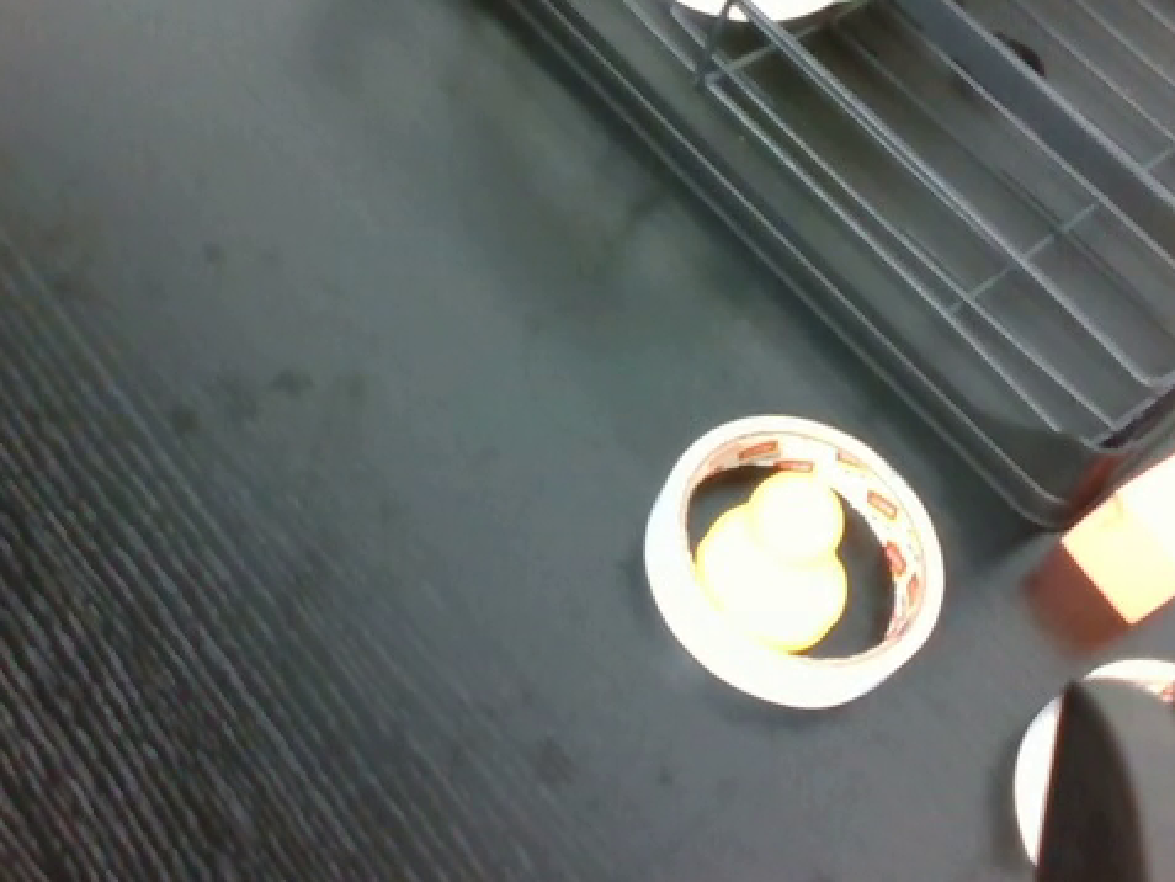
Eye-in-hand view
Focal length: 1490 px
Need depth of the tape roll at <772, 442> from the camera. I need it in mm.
The depth is 486 mm.
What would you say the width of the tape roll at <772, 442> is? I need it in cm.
Something like 9.1 cm.
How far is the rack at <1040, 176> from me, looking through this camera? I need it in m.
About 0.603 m from the camera.
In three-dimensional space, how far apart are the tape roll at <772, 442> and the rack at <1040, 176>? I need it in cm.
19.8 cm or so.
